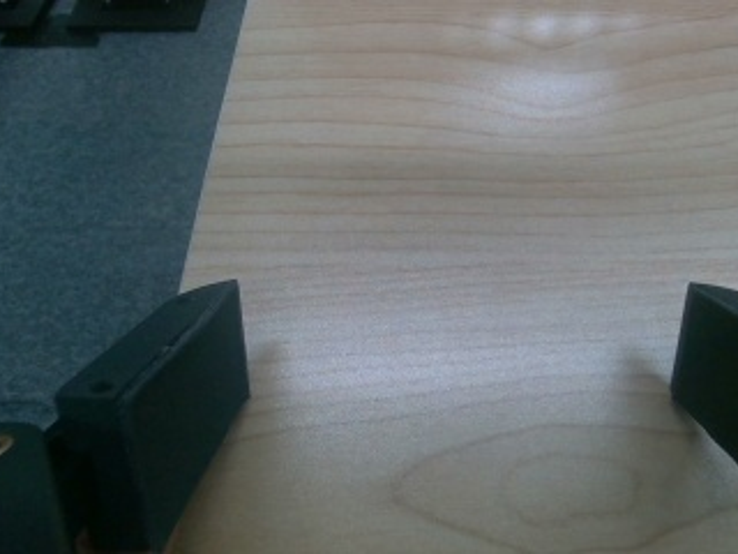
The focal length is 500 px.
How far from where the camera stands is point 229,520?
9.2 centimetres

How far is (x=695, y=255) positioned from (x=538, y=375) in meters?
0.048

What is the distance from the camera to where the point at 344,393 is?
10.1 centimetres

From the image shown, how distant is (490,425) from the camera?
9.5 cm

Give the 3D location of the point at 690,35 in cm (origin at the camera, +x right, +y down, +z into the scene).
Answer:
(9.7, -7.3, 14.1)

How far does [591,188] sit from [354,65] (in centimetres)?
7.5

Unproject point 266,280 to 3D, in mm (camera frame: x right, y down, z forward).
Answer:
(-23, 1, 114)

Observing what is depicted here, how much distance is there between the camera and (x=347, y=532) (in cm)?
8.9

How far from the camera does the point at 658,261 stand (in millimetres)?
108

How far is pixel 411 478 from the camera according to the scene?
92 mm

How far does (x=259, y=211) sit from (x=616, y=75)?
0.347 feet

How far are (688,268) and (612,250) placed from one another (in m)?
0.017

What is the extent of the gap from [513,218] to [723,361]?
5.5 cm

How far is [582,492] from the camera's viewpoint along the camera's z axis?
88 mm

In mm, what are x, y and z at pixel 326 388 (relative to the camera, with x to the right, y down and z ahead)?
(-8, 22, 102)

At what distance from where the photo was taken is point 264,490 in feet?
0.307

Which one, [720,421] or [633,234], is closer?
[720,421]

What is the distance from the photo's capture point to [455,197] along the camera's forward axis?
4.75 inches

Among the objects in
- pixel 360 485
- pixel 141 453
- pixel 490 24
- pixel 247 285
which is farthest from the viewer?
pixel 490 24

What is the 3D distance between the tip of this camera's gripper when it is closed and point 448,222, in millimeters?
21

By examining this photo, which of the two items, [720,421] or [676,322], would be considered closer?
[720,421]

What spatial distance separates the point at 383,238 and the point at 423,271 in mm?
12

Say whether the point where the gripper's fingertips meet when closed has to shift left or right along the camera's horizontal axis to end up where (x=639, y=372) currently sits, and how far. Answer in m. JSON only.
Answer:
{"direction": "right", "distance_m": 0.035}

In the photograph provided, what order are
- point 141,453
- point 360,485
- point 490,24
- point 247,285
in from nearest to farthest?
point 141,453
point 360,485
point 247,285
point 490,24

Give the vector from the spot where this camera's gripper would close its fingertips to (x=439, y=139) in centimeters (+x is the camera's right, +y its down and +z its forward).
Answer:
(-0.2, -4.3, 1.7)

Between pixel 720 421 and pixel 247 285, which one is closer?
pixel 720 421

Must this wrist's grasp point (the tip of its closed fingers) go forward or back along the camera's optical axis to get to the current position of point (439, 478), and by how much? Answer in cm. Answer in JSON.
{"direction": "back", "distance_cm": 2.1}
